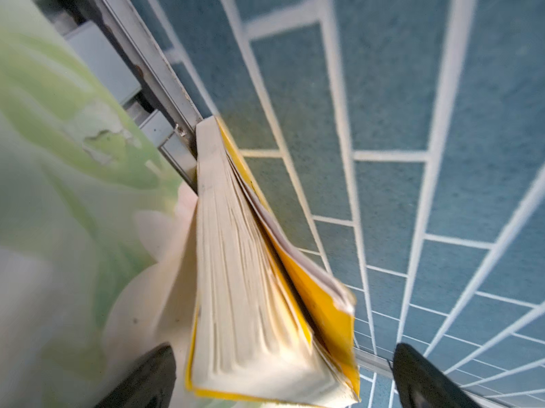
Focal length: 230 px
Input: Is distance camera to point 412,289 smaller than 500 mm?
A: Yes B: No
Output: A: Yes
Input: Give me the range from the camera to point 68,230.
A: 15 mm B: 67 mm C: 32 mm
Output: B: 67 mm
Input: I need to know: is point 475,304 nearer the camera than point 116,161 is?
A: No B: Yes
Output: A: No
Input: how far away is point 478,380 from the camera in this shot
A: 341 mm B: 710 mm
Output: A: 341 mm
